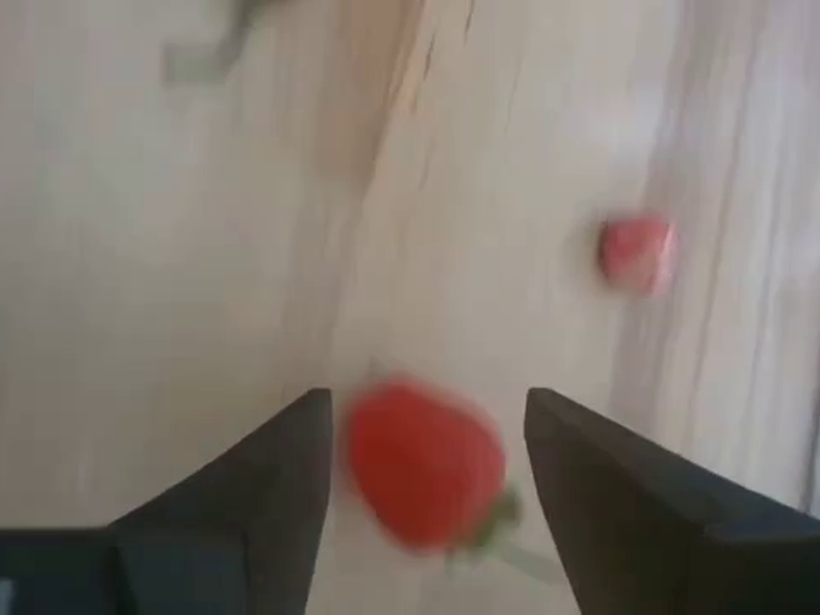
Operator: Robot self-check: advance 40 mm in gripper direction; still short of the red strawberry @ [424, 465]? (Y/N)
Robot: N
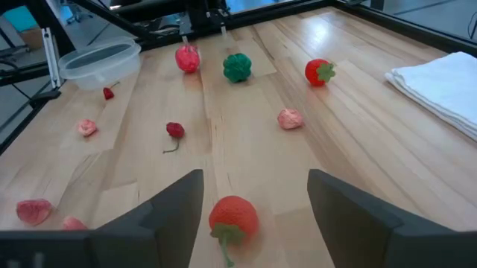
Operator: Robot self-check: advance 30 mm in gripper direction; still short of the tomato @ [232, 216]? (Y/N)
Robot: Y
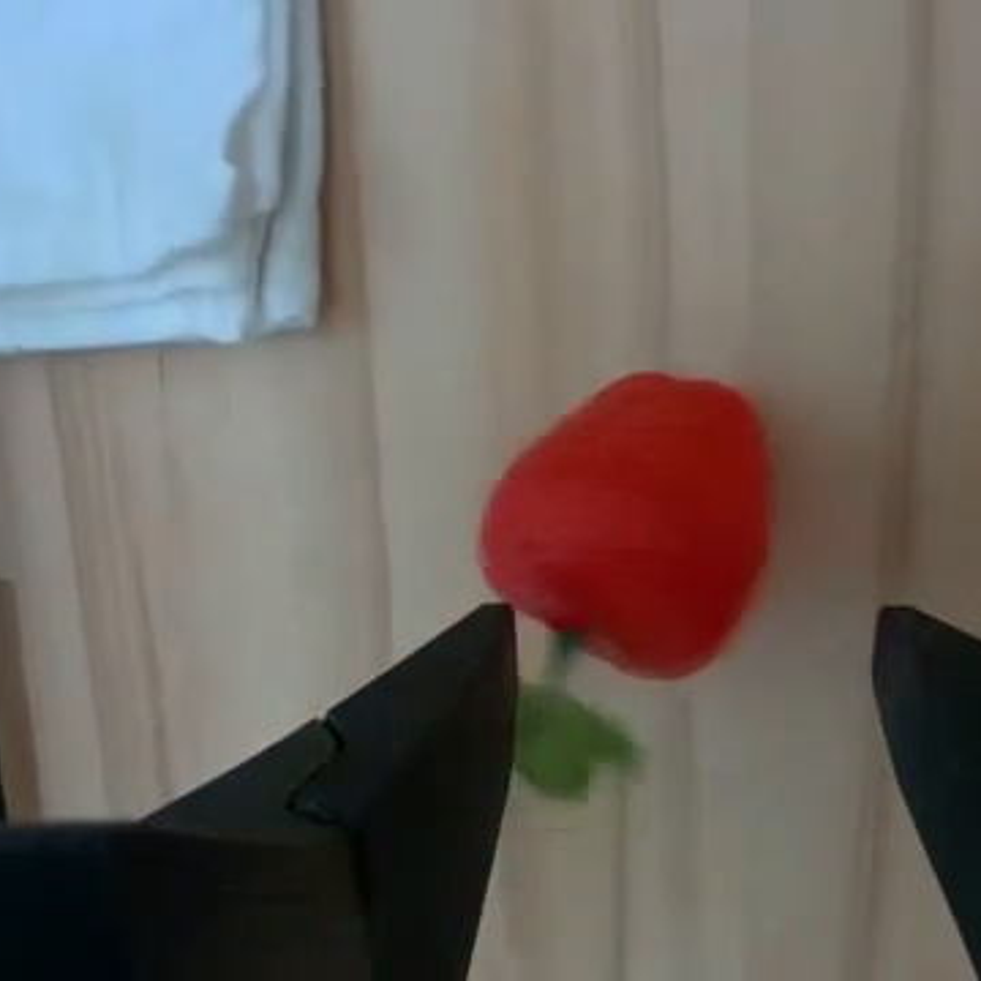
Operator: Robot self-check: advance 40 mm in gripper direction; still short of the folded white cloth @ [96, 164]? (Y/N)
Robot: Y
